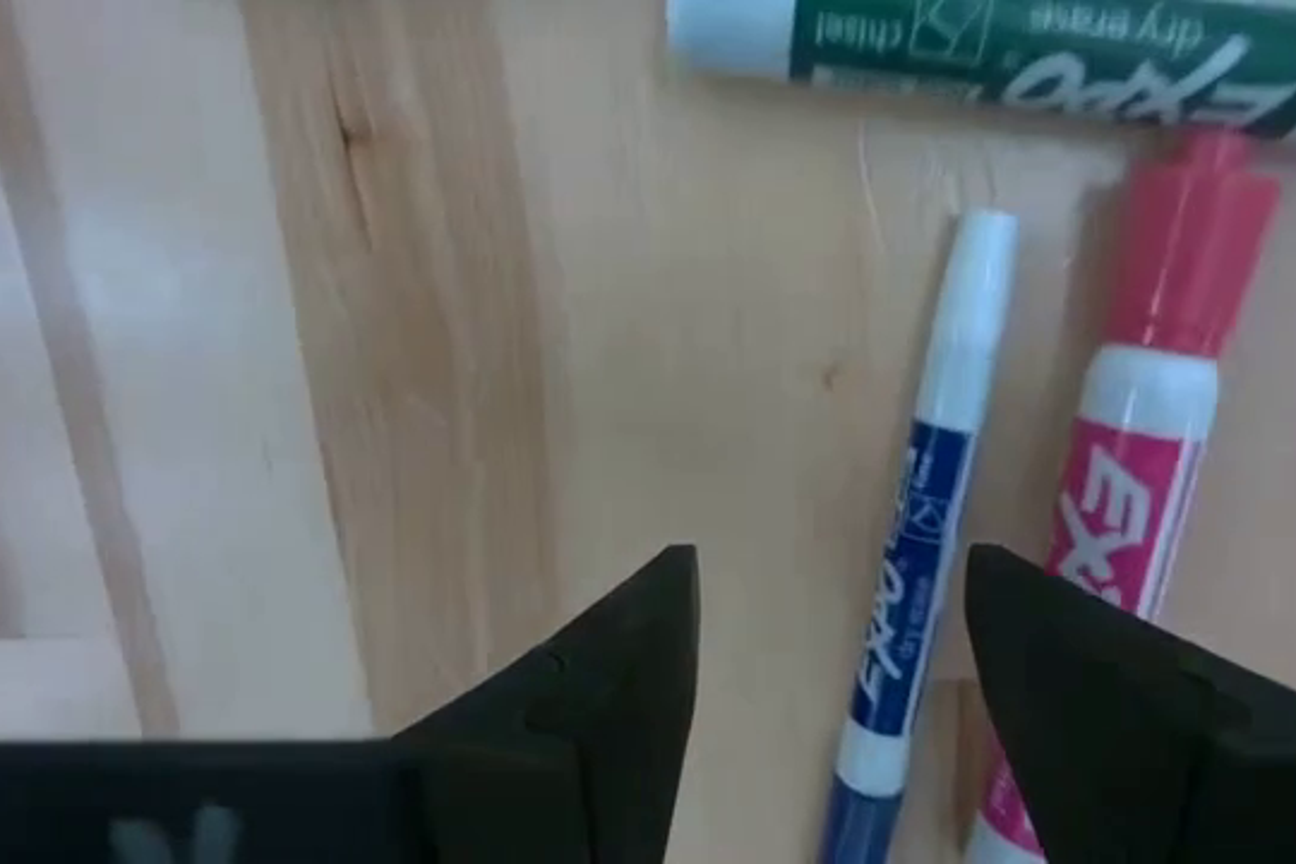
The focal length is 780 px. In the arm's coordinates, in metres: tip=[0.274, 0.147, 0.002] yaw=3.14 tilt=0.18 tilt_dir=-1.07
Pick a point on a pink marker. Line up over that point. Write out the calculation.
Pink marker: at (1117, 541)
Spot straight below the gripper: (833, 538)
Error right in the image ~ 0.039 m
Error up in the image ~ 0.005 m
Image right, in the arm's axes = (cos(yaw), sin(yaw)) = (cos(3.14), sin(3.14)) = (-1.000, 0.002)
Image up, in the arm's axes = (-sin(yaw), cos(yaw)) = (-0.002, -1.000)
Move = error right * image right + error up * image up = 0.039 * (-1.000, 0.002) + 0.005 * (-0.002, -1.000) = (-0.039, -0.005) m
New position = tip + move = (0.274, 0.147) + (-0.039, -0.005) = (0.235, 0.142) m
Distance to move = sqrt((-0.039)**2 + (-0.005)**2) = 0.039 m
Lined up to begin with (within 0.02 m)? 0.039 >= 0.02, so no
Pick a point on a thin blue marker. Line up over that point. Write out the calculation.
Thin blue marker: at (913, 654)
Spot straight below the gripper: (833, 538)
Error right in the image ~ 0.012 m
Error up in the image ~ -0.015 m
Image right, in the arm's axes = (cos(yaw), sin(yaw)) = (cos(3.14), sin(3.14)) = (-1.000, 0.002)
Image up, in the arm's axes = (-sin(yaw), cos(yaw)) = (-0.002, -1.000)
Move = error right * image right + error up * image up = 0.012 * (-1.000, 0.002) + (-0.015) * (-0.002, -1.000) = (-0.012, 0.015) m
New position = tip + move = (0.274, 0.147) + (-0.012, 0.015) = (0.262, 0.162) m
Distance to move = sqrt((-0.012)**2 + 0.015**2) = 0.019 m
Lined up to begin with (within 0.02 m)? 0.019 < 0.02, so yes
